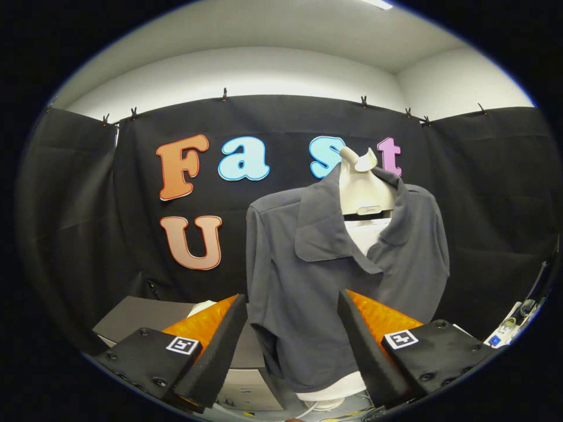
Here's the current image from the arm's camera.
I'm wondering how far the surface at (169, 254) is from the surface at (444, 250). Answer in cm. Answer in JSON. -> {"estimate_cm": 115.1}
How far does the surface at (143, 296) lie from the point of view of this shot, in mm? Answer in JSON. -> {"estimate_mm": 719}
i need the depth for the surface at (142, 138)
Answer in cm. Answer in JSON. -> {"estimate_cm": 71.0}
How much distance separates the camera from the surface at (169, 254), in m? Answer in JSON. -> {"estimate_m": 0.866}
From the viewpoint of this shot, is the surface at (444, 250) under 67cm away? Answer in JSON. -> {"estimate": true}
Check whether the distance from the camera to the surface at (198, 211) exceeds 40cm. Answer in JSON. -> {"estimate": true}
